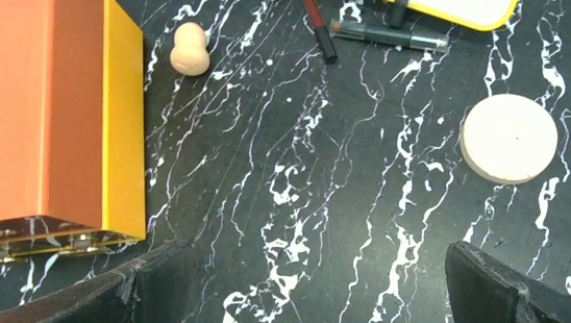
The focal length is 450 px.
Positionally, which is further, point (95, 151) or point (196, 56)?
point (196, 56)

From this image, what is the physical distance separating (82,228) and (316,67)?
0.27 metres

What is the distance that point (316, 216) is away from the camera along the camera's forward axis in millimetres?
436

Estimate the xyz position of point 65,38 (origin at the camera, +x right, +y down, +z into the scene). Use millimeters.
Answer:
(-170, -96, 383)

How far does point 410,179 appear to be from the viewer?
0.43m

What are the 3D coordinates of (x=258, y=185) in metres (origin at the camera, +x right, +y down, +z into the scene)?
(-0.025, 0.025, 0.456)

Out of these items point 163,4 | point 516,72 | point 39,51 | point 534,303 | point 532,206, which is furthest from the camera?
point 163,4

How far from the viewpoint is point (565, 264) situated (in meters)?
0.38

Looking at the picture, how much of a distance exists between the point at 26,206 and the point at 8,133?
58 millimetres

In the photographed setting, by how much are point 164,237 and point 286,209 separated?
0.12 metres

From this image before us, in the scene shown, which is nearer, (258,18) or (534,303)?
(534,303)

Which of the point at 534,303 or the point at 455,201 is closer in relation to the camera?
the point at 534,303

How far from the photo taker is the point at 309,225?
1.426 ft

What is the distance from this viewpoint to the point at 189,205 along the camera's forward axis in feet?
1.52

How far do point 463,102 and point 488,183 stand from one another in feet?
0.28

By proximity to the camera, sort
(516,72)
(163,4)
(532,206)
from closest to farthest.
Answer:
1. (532,206)
2. (516,72)
3. (163,4)

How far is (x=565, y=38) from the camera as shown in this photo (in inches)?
17.22

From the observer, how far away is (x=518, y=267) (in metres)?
0.38

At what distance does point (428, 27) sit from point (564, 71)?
0.14 m

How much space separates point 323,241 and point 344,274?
0.123 ft

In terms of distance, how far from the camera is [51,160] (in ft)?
1.12

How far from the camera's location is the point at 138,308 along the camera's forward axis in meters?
0.11

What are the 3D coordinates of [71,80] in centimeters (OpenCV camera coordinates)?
(-16.6, -6.2, 38.1)
